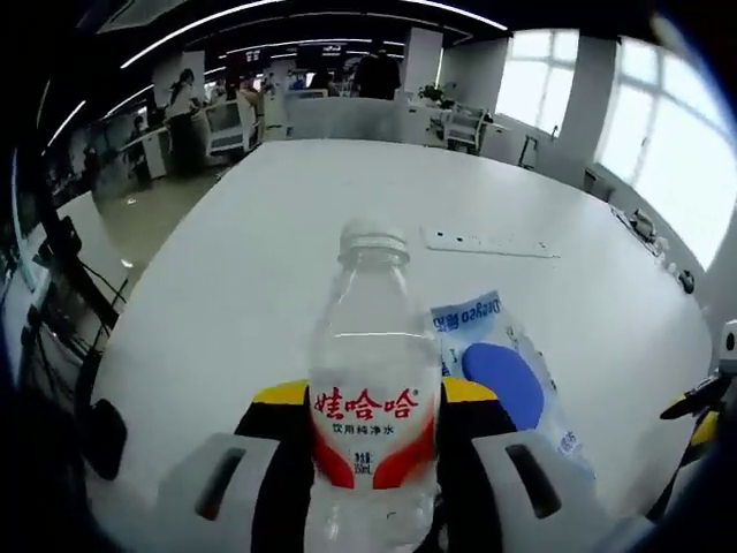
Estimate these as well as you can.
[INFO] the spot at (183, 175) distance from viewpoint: 229 cm.
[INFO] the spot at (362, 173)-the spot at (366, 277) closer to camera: The spot at (366, 277).
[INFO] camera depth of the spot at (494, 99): 309 cm.
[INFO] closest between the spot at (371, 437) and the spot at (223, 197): The spot at (371, 437).
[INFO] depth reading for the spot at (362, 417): 7 cm.
